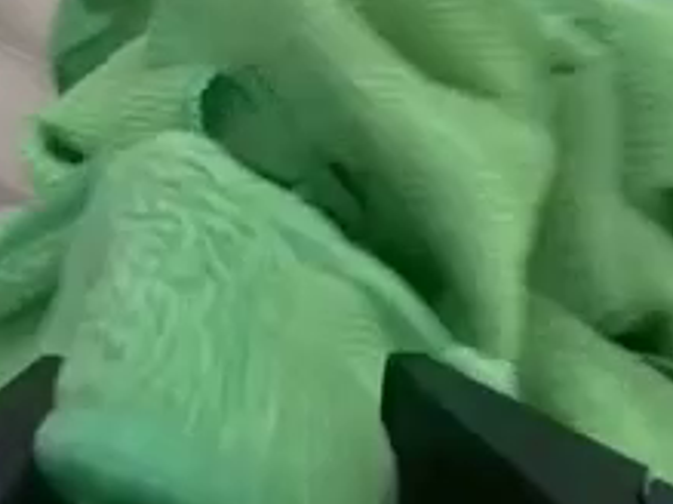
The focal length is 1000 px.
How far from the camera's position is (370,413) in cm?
10.8

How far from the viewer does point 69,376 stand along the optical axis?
91 millimetres

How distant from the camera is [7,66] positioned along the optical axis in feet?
1.031

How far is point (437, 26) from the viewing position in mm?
154

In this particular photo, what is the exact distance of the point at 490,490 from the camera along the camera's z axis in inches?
3.29

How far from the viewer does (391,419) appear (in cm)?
10.4
